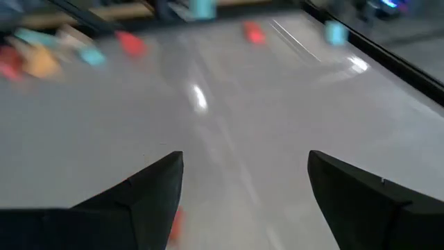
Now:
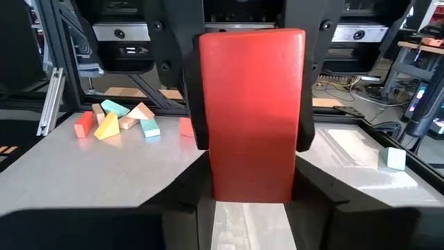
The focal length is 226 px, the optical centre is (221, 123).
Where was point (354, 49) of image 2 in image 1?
out of view
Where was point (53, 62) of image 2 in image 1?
out of view
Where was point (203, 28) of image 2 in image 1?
out of view
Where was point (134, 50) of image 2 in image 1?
out of view
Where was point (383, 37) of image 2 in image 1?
out of view
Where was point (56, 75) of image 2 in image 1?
out of view
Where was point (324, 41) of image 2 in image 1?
out of view
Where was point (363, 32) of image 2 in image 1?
out of view
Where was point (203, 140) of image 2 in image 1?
moved
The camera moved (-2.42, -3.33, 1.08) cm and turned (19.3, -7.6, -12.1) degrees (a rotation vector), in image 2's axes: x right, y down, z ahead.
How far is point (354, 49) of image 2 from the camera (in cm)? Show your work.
Match in image 1: out of view, so can't triangulate
Depth: about 14.5 cm
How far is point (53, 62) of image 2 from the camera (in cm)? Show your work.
Match in image 1: out of view, so can't triangulate
Depth: about 47.5 cm
